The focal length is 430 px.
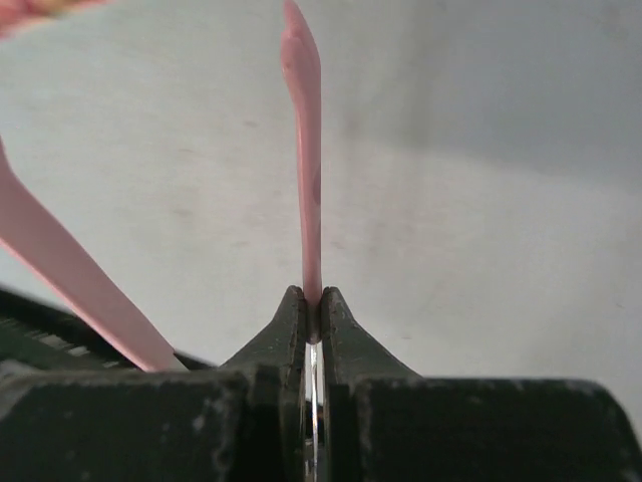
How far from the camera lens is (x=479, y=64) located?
0.177m

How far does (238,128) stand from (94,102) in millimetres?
91

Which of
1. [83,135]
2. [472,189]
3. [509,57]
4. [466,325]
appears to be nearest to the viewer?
[509,57]

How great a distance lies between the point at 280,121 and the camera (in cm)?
21.3

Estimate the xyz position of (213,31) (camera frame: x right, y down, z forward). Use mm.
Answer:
(-52, -100, 205)

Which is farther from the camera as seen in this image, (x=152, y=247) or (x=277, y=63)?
(x=152, y=247)

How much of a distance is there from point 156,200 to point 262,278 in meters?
0.078

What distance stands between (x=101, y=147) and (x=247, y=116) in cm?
9.9

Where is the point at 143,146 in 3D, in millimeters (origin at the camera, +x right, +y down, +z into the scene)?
(-101, -54, 244)

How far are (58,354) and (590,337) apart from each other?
375 millimetres

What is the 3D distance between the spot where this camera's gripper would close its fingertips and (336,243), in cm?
8.3

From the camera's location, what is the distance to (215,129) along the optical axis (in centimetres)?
22.5

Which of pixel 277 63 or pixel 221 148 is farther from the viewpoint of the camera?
pixel 221 148

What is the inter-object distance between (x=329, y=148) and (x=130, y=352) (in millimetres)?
127

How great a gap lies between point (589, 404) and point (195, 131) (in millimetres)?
227

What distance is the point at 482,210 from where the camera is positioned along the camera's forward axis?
0.654ft

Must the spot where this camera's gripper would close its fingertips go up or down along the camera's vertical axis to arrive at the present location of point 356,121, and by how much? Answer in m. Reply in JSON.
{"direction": "up", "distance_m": 0.074}

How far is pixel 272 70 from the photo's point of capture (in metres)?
0.204

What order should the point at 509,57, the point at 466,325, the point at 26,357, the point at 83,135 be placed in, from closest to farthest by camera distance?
the point at 509,57, the point at 466,325, the point at 83,135, the point at 26,357

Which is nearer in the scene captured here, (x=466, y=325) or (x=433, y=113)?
(x=433, y=113)

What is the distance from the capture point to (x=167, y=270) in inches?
10.85

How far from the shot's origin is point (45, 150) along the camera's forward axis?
267 mm

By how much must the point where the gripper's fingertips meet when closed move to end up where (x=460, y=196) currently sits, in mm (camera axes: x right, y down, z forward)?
(67, -39, 51)

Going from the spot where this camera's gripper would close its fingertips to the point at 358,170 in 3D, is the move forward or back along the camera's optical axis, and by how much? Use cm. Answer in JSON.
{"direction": "forward", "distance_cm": 6.1}

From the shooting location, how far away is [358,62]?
0.626ft

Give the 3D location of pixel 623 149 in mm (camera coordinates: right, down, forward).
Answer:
(121, -37, 173)

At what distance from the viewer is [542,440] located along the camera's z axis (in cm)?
3.1
